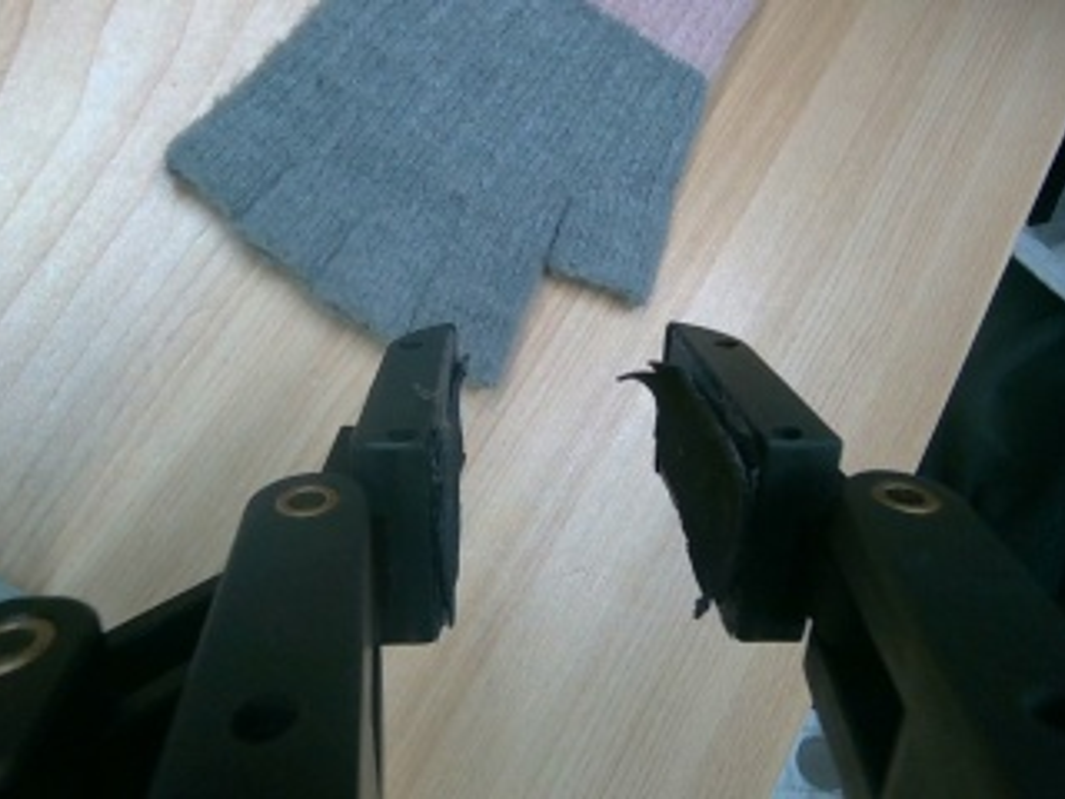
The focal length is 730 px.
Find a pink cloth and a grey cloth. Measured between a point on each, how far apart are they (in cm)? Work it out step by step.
Pink cloth: pixel (700, 38), depth ≈ 20.9 cm
Grey cloth: pixel (440, 154), depth ≈ 18.5 cm
Difference in the image plane ≈ 8.5 cm
Depth difference = 20.9 − 18.5 = 2.4 cm
Straight-line distance = √(difference in the image plane² + depth difference²) = √(8.5² + 2.4²) = 8.8 cm
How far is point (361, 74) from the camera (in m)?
0.183
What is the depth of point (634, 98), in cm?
19.7
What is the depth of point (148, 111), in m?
0.171
